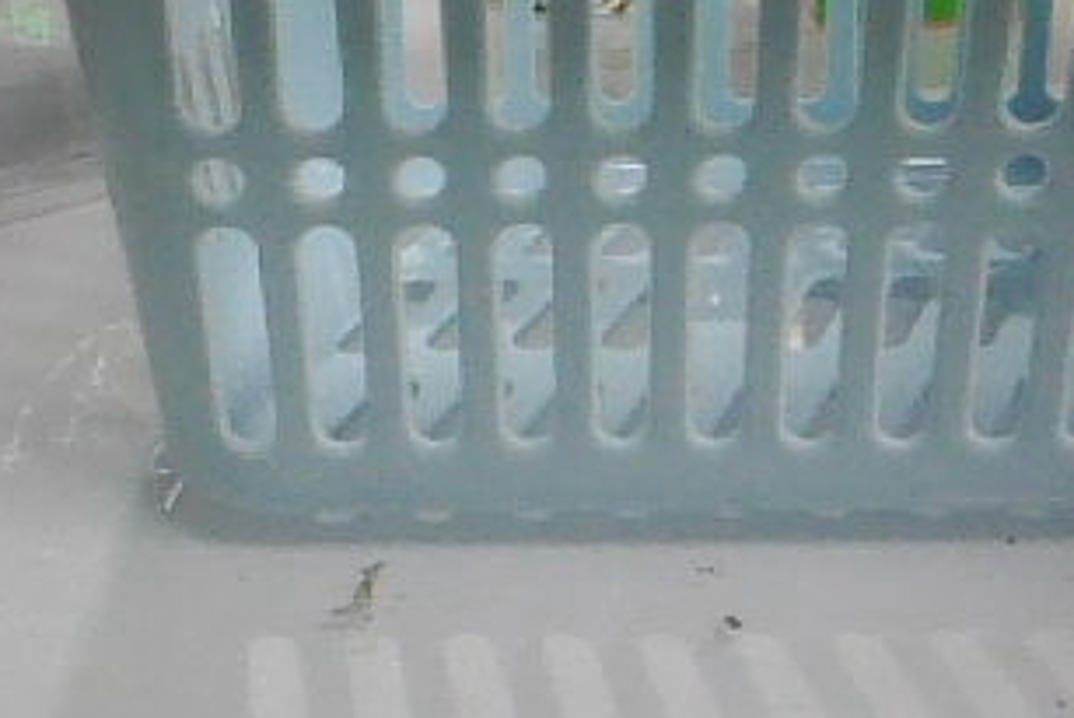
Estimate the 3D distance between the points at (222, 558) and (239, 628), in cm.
2.3
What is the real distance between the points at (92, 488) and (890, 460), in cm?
17.8
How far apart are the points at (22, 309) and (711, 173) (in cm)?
22.5
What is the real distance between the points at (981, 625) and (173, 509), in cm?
17.6
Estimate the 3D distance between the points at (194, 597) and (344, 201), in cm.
9.4
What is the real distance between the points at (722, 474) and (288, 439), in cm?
9.0
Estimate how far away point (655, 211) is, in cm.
32.9
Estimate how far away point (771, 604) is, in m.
0.352
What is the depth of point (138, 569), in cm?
36.2
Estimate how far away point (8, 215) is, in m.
0.509
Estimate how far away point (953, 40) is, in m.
0.312
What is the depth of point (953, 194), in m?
0.326
